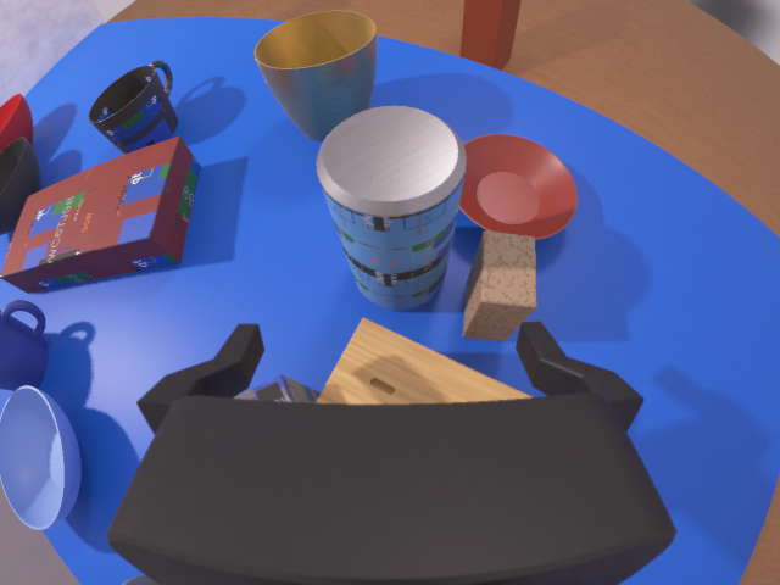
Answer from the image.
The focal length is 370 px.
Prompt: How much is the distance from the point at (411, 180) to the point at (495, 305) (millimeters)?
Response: 76 mm.

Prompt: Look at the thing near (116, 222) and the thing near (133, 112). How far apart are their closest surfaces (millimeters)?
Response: 36 mm.

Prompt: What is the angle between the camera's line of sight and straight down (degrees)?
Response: 22°.

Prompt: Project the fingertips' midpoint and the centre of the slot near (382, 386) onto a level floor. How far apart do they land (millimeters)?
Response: 15 mm.

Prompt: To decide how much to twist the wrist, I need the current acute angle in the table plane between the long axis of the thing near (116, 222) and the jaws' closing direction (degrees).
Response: 5°.

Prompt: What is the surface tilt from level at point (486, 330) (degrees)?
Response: 90°.

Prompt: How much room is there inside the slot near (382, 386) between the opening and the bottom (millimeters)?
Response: 4 mm.

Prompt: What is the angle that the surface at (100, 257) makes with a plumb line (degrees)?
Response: 0°.

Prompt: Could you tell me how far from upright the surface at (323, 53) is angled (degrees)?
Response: 10°.

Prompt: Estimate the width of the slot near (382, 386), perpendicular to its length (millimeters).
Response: 4 mm.

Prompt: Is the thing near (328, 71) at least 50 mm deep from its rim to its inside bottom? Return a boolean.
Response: True

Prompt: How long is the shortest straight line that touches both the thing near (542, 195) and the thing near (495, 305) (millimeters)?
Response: 24 mm.

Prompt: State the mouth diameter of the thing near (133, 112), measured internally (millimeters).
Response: 88 mm.

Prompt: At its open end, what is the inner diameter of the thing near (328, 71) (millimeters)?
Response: 97 mm.

